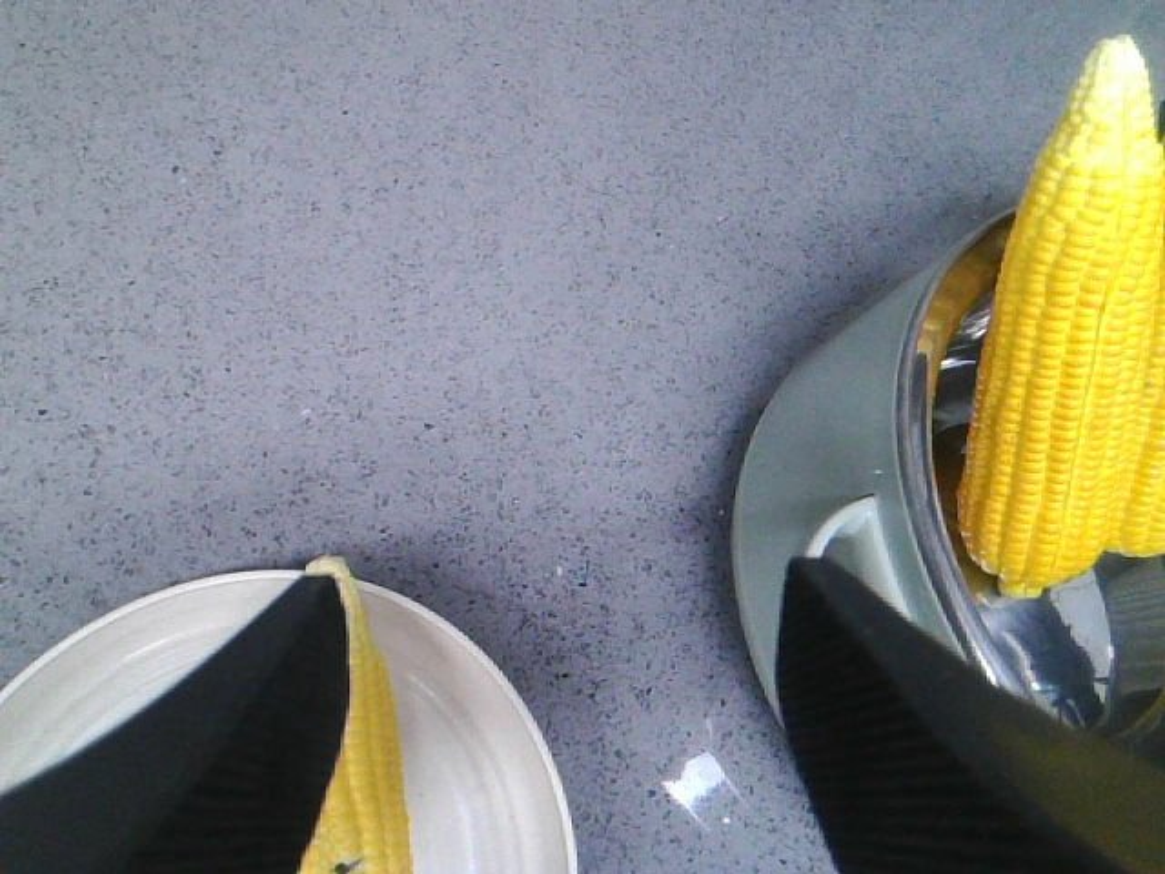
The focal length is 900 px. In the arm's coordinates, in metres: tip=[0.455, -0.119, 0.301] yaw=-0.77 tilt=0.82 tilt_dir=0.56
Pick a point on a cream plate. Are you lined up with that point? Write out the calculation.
Cream plate: at (486, 802)
Where the gripper would land if lowered vertically: (405, 725)
Error right in the picture ≈ 0.034 m
Error up in the picture ≈ -0.022 m
Picture right, in the arm's axes = (cos(yaw), sin(yaw)) = (cos(-0.77), sin(-0.77)) = (0.718, -0.696)
Picture up, in the arm's axes = (-sin(yaw), cos(yaw)) = (0.696, 0.718)
Move = error right × picture right + error up × picture up = 0.034 × (0.718, -0.696) + (-0.022) × (0.696, 0.718) = (0.009, -0.039) m
Goal = tip + move = (0.455, -0.119) + (0.009, -0.039) = (0.464, -0.158) m
Length of the move = √(0.009² + (-0.039)²) = 0.040 m
Lined up (within 0.02 m)? 0.040 ≥ 0.02, so no
